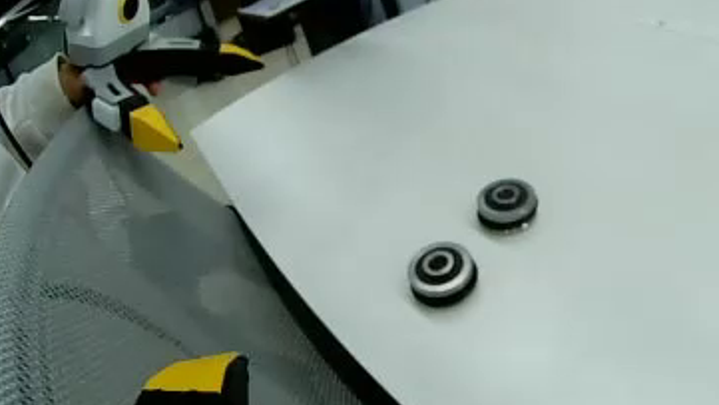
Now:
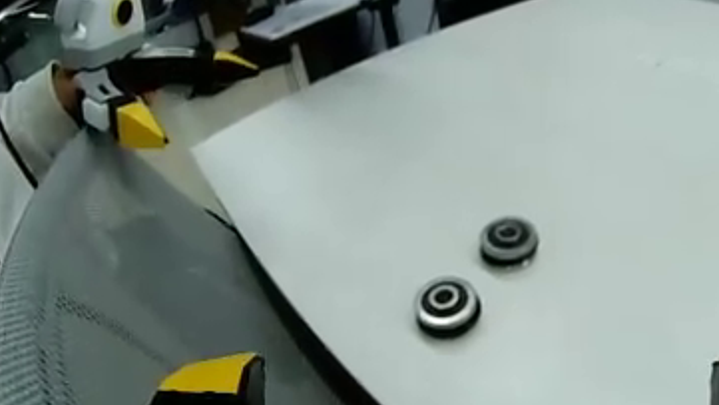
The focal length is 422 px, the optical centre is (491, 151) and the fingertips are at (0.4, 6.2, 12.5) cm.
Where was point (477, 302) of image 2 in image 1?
[473, 268]
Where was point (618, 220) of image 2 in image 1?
[619, 181]
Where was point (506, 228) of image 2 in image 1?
[504, 190]
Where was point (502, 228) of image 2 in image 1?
[500, 190]
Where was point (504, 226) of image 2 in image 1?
[502, 188]
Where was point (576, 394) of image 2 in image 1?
[577, 362]
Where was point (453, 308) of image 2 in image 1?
[448, 274]
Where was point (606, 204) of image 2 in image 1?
[606, 165]
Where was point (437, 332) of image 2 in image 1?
[431, 300]
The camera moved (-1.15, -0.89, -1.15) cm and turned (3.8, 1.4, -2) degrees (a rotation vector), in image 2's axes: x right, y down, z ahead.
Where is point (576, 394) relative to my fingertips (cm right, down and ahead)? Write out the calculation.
In image 1: (577, 362)
Lens distortion: too large to triangulate
Estimated depth ≈ 21.3 cm
Right of the camera ≈ 5.0 cm
Down from the camera ≈ 14.1 cm
From the fingertips = (right, down, depth) − fingertips = (5.0, 14.1, 21.3) − (0.4, 6.2, 12.5) = (4.6, 7.9, 8.8) cm
Is that point where the fingertips would close? no
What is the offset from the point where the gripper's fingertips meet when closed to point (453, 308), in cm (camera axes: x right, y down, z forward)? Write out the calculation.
In image 1: (448, 274)
Lens distortion: small
Corrected for the turn = (448, 274) rotated by (-3.8, -1.4, 2) degrees = (432, 304)
Disparity in x = 432 − 453 = -21 px
Pixels from centre = 432 − 491 = -59 px
Depth = (focal length × move right − pixels from centre × move ahead) ÷ disparity = (422 × (-1.15) − (-59) × (-1.15)) ÷ (-21) = (-485.3 − 67.85) ÷ (-21) = -553.15 ÷ (-21) = 26.3 cm
Right of the camera ≈ -2.5 cm
Down from the camera ≈ 10.3 cm
From the fingertips = (right, down, depth) − fingertips = (-2.5, 10.3, 26.3) − (0.4, 6.2, 12.5) = (-2.9, 4.1, 13.8) cm
Is that point where the fingertips would close? no
